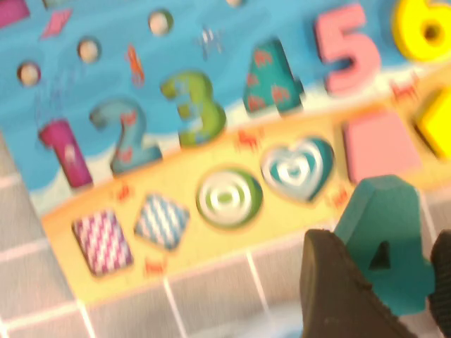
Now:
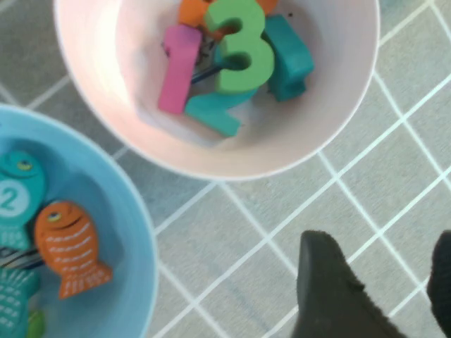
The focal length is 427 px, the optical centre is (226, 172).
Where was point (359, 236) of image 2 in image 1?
out of view
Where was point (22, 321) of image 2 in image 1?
out of view
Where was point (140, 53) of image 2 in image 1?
out of view
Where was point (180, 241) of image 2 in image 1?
out of view
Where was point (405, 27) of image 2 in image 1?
out of view
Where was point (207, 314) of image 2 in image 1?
out of view
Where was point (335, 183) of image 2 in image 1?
out of view
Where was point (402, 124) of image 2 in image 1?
out of view
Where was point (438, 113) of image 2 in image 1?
out of view
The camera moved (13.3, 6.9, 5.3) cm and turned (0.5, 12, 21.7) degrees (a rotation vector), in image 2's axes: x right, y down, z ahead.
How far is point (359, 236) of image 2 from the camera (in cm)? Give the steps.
Same point in image 1: out of view, so can't triangulate
Estimated depth ~ 21.7 cm
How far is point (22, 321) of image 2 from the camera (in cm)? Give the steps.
Same point in image 1: out of view, so can't triangulate
Estimated depth ~ 17.6 cm
